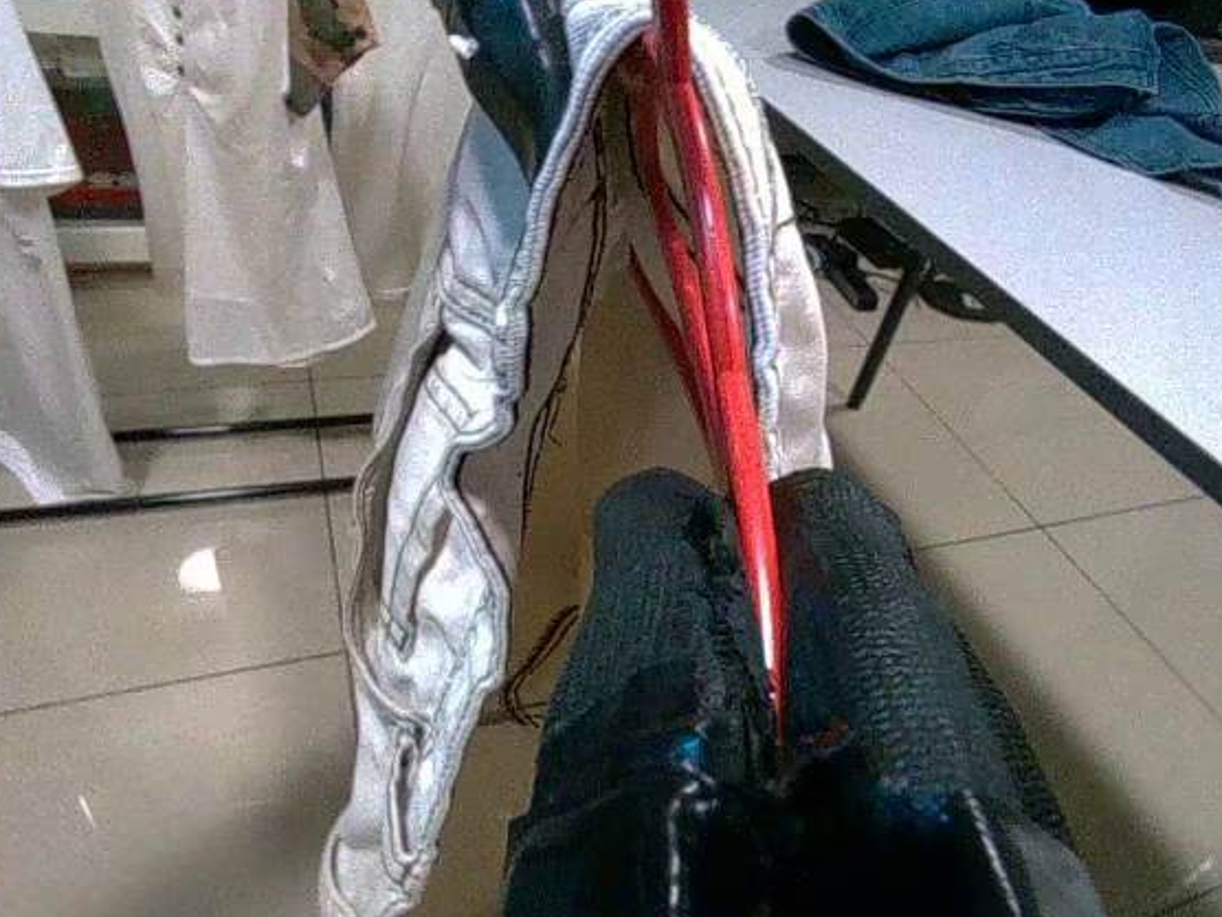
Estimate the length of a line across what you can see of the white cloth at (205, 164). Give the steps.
Real span ≈ 21.6 cm
Opposite edges: (140, 182), (321, 134)
Span in pixels = √((321 - 140)² + (182 - 134)²) = 187 px
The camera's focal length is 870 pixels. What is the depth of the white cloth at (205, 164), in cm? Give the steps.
Depth = focal length · real span / span in pixels = 870 · 21.6 / 187 = 100.5 cm
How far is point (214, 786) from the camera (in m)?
0.90
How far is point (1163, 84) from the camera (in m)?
0.75
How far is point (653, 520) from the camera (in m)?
0.08
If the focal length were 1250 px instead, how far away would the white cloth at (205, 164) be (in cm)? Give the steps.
Depth = focal length · real span / span in pixels = 1250 · 21.6 / 187 = 144.4 cm
